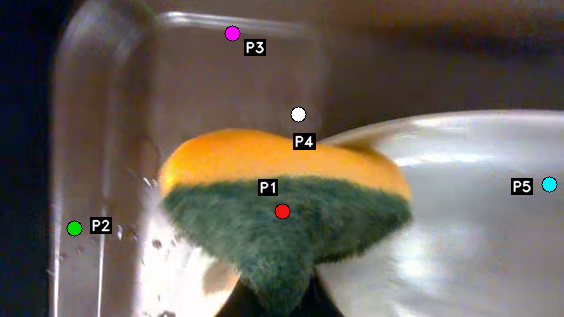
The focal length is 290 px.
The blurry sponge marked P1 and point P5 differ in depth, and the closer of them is the blurry sponge marked P1.
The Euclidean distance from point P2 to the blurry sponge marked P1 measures 12.7 centimeters.
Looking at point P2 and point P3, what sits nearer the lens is point P3.
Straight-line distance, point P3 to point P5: 11.6 centimeters.
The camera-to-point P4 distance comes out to 10.6 centimeters.
